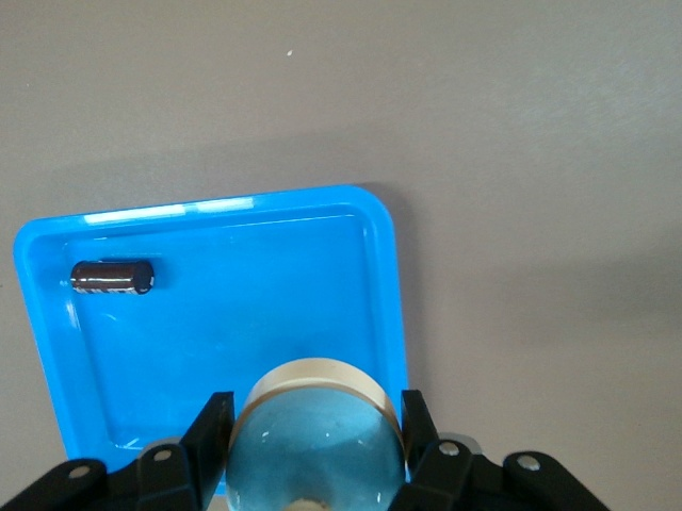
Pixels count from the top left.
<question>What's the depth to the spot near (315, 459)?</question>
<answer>The camera is 116 mm from the spot near (315, 459).</answer>
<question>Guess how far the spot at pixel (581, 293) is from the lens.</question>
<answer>Its depth is about 308 mm.</answer>
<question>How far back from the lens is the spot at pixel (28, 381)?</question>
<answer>Estimated at 423 mm.</answer>
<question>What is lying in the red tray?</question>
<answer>The tray is blue; a battery-like dark cylinder is in it.</answer>
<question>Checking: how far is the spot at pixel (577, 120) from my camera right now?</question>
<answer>I'd estimate 284 mm.</answer>
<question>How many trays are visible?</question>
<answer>One</answer>
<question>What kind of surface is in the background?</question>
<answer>A plain grey-beige surface</answer>
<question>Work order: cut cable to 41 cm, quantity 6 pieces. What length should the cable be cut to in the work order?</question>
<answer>The cable should be cut to 41 cm.</answer>
